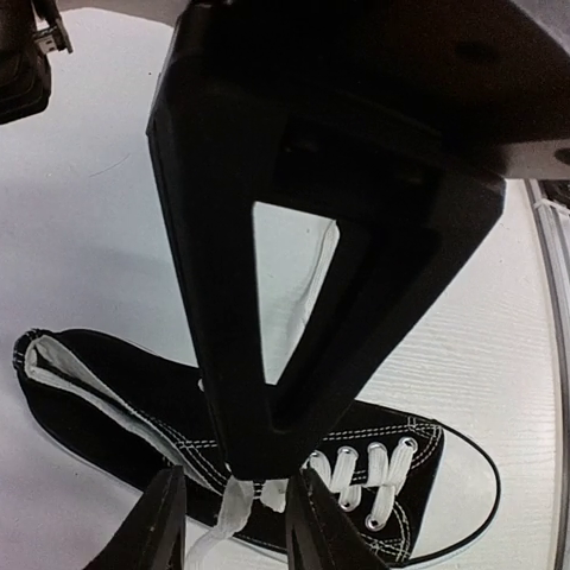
[INFO] lateral correction for the shoe at pixel column 416, row 486: right by 8.1 cm
[INFO] the shoe at pixel column 416, row 486 vertical misalignment, end effector frame: down by 6.9 cm
